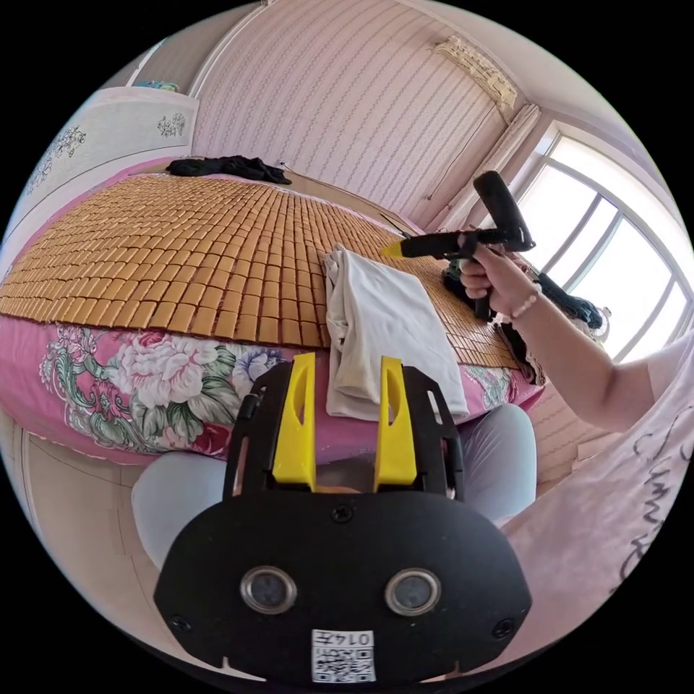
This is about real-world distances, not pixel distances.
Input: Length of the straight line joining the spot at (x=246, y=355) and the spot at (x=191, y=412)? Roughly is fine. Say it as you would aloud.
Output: Eighty millimetres
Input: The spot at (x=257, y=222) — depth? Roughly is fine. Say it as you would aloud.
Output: Three hundred ninety-eight millimetres
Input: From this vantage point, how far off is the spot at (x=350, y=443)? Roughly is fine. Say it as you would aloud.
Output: Two hundred twenty-two millimetres
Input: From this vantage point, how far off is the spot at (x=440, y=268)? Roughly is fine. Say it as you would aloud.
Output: Nine hundred nine millimetres
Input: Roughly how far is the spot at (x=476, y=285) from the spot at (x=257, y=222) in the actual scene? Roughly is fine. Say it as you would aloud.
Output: Four hundred eighty-one millimetres
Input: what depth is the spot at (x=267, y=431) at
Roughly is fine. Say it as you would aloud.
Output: Seventy-two millimetres
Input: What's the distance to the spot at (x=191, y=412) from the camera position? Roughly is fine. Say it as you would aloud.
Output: One hundred forty-seven millimetres
